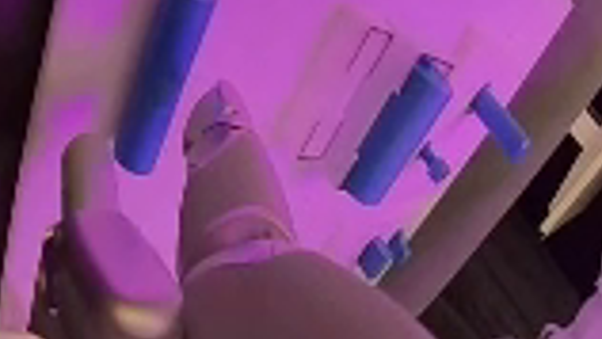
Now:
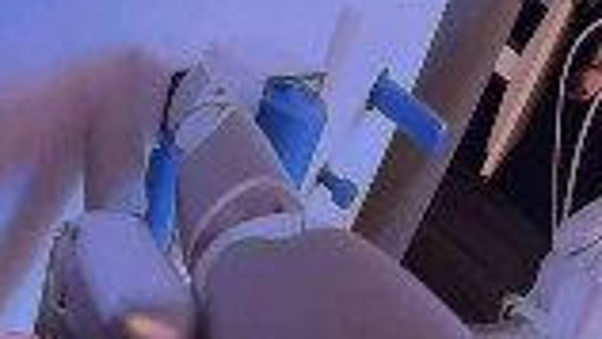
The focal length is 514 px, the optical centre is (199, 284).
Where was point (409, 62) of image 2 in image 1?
[507, 86]
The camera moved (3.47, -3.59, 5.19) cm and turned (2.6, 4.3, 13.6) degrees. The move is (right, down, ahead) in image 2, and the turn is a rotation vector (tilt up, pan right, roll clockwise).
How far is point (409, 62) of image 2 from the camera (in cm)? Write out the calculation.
Same point in image 1: (507, 86)
Lens distortion: too large to triangulate
Estimated depth ≈ 29.9 cm
